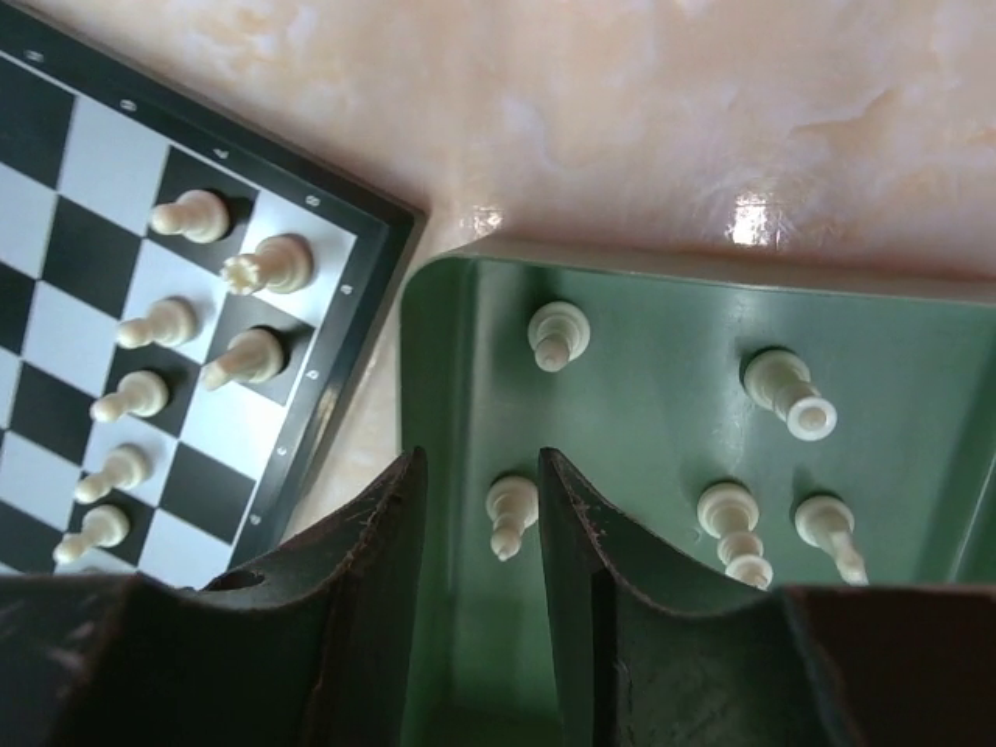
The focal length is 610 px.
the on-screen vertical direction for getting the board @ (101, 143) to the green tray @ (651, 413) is down
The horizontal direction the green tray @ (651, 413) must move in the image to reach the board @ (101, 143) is left.
